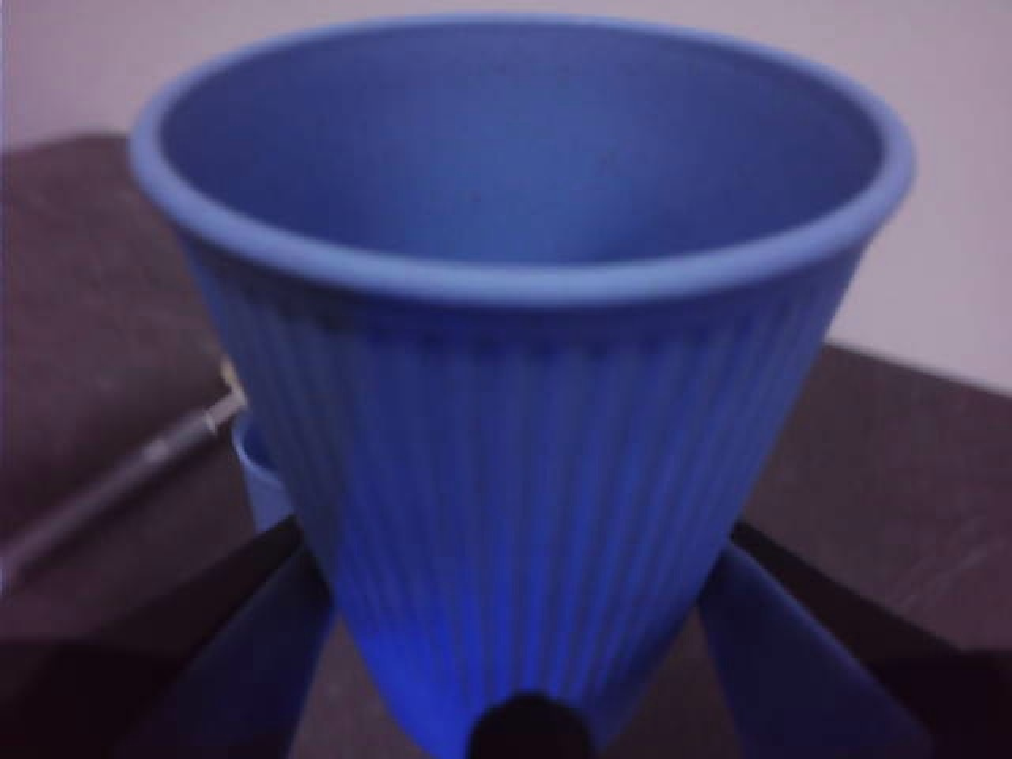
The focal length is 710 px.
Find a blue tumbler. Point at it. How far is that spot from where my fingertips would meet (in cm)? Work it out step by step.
Where the fingertips would meet: at (517, 514), depth ≈ 13.4 cm
Blue tumbler: at (472, 336), depth ≈ 4.9 cm
Ahead = object depth − fingertip depth = 4.9 − 13.4 = -8.5 cm
Right of the fingertips ≈ -0.3 cm
Down from the fingertips ≈ -2.9 cm
Distance = √(ahead² + right² + down²) = √((-8.5)² + (-0.3)² + (-2.9)²) = 9.0 cm
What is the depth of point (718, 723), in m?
0.29
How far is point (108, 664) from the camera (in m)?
0.06
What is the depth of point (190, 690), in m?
0.08
